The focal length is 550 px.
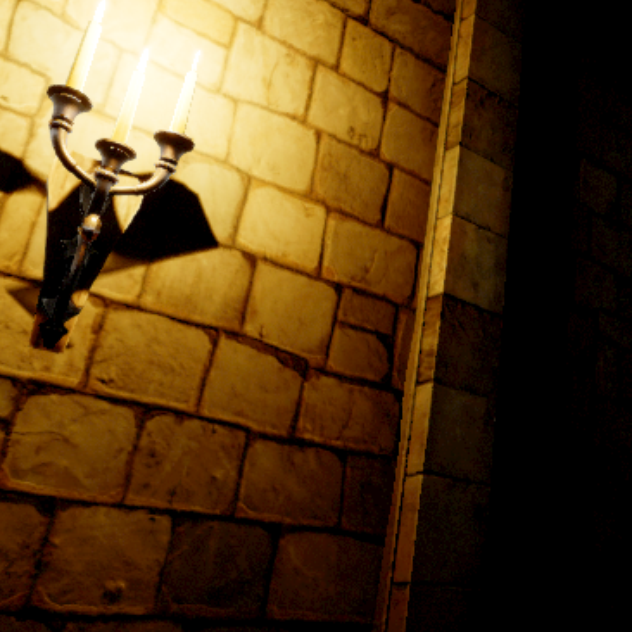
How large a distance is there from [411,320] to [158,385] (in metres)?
1.13

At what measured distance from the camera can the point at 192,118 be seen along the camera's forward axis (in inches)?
75.4

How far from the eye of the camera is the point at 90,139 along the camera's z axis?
171 centimetres

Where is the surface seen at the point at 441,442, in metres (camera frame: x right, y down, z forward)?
(0.48, 0.48, 2.30)

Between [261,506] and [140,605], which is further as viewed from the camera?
[261,506]

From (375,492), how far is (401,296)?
79 cm

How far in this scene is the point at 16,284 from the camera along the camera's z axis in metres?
1.57

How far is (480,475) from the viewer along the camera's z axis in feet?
7.87

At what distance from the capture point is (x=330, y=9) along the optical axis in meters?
2.31

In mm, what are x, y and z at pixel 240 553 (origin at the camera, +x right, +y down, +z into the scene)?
(-259, 779, 1917)

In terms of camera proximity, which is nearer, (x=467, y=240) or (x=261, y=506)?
(x=261, y=506)

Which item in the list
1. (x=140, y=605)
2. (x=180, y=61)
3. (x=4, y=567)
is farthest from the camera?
(x=180, y=61)

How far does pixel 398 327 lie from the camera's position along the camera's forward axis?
2379mm

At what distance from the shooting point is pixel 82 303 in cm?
166

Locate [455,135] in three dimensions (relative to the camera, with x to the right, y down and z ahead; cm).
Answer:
(63, -84, 255)

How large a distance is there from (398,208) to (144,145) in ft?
3.70

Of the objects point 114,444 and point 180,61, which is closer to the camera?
point 114,444

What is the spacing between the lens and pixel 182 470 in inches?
71.8

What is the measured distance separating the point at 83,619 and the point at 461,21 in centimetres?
293

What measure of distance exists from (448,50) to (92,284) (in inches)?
81.8

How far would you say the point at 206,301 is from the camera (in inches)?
74.7

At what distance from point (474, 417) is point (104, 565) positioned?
1.51 m

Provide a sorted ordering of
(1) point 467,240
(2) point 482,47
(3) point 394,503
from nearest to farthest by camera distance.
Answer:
(3) point 394,503
(1) point 467,240
(2) point 482,47
